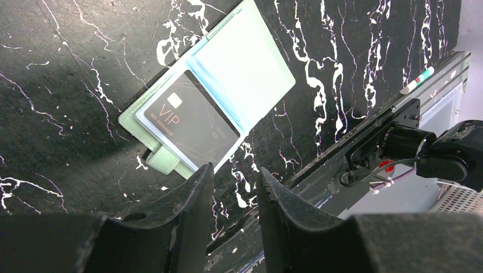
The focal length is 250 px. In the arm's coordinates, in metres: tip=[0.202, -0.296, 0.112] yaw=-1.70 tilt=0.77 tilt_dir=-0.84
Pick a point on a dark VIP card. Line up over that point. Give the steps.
Dark VIP card: at (185, 114)
Spot straight below the gripper: (184, 134)
Offset right in the picture ≈ 0.002 m
Offset up in the picture ≈ 0.017 m
Picture right, in the arm's axes = (cos(yaw), sin(yaw)) = (cos(-1.70), sin(-1.70)) = (-0.129, -0.992)
Picture up, in the arm's axes = (-sin(yaw), cos(yaw)) = (0.992, -0.129)
Move = offset right × picture right + offset up × picture up = 0.002 × (-0.129, -0.992) + 0.017 × (0.992, -0.129) = (0.017, -0.004) m
Target = tip + move = (0.202, -0.296) + (0.017, -0.004) = (0.219, -0.300) m
Length of the move = √(0.017² + (-0.004)²) = 0.017 m
Already lined up (within 0.02 m)? 0.017 < 0.02, so yes
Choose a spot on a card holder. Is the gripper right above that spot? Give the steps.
Card holder: at (233, 60)
Spot straight below the gripper: (184, 134)
Offset right in the picture ≈ 0.051 m
Offset up in the picture ≈ 0.062 m
Picture right, in the arm's axes = (cos(yaw), sin(yaw)) = (cos(-1.70), sin(-1.70)) = (-0.129, -0.992)
Picture up, in the arm's axes = (-sin(yaw), cos(yaw)) = (0.992, -0.129)
Move = offset right × picture right + offset up × picture up = 0.051 × (-0.129, -0.992) + 0.062 × (0.992, -0.129) = (0.055, -0.059) m
Target = tip + move = (0.202, -0.296) + (0.055, -0.059) = (0.257, -0.355) m
Length of the move = √(0.055² + (-0.059)²) = 0.081 m
Lined up (within 0.02 m)? 0.081 ≥ 0.02, so no
